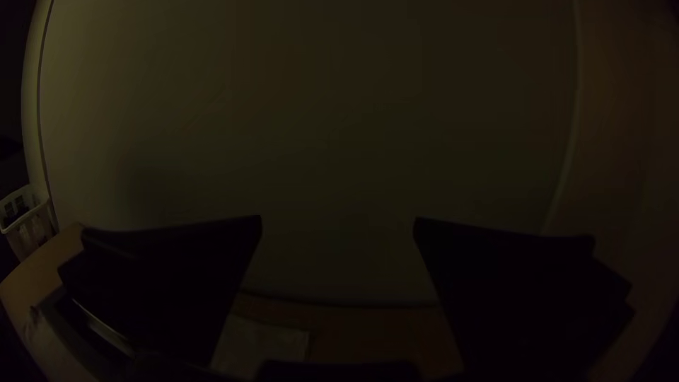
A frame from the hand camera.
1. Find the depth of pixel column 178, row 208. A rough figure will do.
About 44cm.
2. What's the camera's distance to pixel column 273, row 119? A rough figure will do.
About 38cm.
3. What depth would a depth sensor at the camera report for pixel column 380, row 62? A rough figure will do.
About 36cm.
